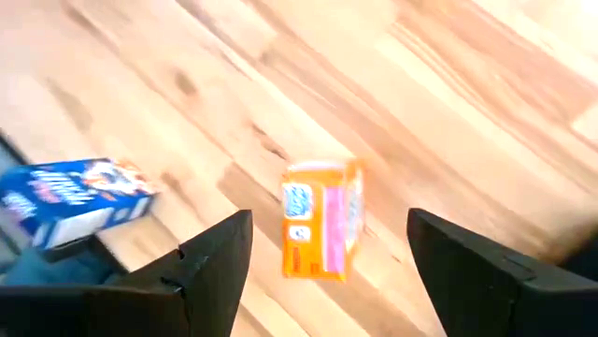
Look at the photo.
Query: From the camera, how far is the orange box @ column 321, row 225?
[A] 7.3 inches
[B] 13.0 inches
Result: A
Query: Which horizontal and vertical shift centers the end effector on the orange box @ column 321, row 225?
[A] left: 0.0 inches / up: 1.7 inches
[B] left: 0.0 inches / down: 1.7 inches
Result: B
